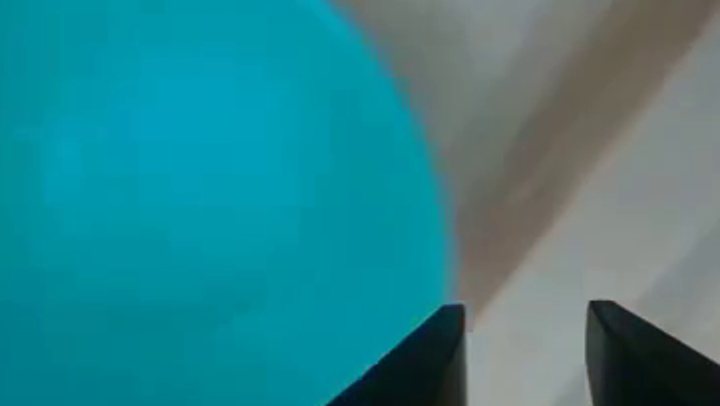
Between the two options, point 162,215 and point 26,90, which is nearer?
point 26,90

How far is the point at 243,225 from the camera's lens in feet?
0.693

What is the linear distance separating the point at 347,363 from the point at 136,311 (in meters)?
0.069

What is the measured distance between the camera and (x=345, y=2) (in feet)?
0.656

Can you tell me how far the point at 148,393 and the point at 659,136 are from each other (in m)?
0.174

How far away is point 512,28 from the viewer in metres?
0.191

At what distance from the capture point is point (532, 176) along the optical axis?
0.682 feet

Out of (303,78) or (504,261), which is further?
(504,261)

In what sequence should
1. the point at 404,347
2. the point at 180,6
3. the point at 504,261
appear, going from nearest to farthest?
1. the point at 404,347
2. the point at 180,6
3. the point at 504,261

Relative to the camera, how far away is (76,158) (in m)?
0.201

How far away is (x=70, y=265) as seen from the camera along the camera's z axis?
0.671ft

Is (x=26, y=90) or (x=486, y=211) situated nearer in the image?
(x=26, y=90)

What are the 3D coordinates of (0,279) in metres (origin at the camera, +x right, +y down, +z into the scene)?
(-0.098, 0.022, 0.196)

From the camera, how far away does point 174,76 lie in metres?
0.196

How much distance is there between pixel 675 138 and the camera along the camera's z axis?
19.2cm

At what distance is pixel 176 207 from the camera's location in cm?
21.2

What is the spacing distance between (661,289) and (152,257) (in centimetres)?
17.0

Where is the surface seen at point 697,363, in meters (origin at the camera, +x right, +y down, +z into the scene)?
(0.042, 0.020, 0.074)

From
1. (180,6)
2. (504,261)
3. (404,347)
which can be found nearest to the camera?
(404,347)

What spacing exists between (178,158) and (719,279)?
0.183 meters

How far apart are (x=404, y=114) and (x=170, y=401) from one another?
11.7cm

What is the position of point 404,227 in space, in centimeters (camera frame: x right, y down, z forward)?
(1.2, 0.7, 16.9)

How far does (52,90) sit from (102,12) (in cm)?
2.9
